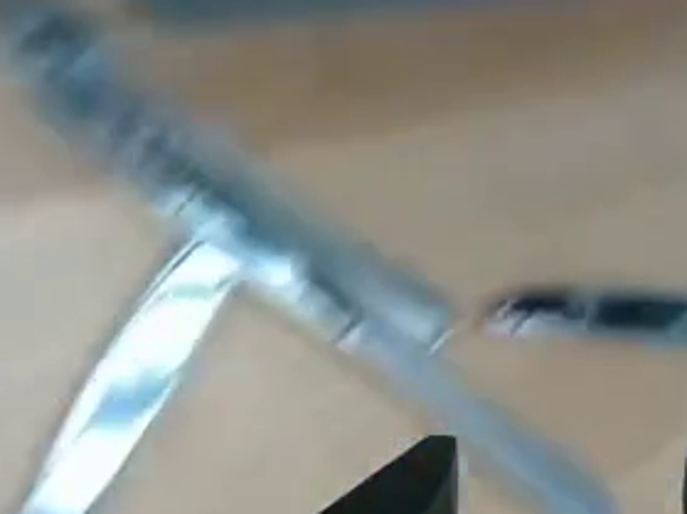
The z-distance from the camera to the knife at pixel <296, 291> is 0.240 m.
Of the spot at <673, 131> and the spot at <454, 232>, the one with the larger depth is the spot at <673, 131>.
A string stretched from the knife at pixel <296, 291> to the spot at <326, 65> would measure 0.081 m.
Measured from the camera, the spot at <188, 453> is 0.216 m away.
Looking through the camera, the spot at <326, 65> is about 0.273 m away.
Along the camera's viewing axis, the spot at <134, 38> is 0.252 m out.
